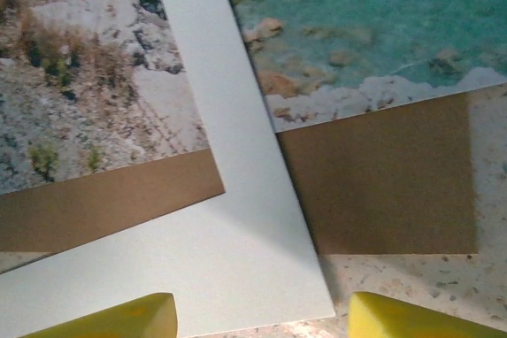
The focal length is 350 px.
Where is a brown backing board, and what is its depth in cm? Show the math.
Pixel: (58, 217)
Edges: (88, 176), (101, 236)
Size in pixels = sqrt((101 - 88)^2 + (236 - 176)^2) = 61 px
Actual size ≈ 2.8 cm
Distance from the camera = focal length * actual size / size in pixels = 350 * 2.8 / 61 = 16.1 cm
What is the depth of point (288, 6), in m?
0.110
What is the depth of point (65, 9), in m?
0.148
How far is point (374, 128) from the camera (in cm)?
10.4
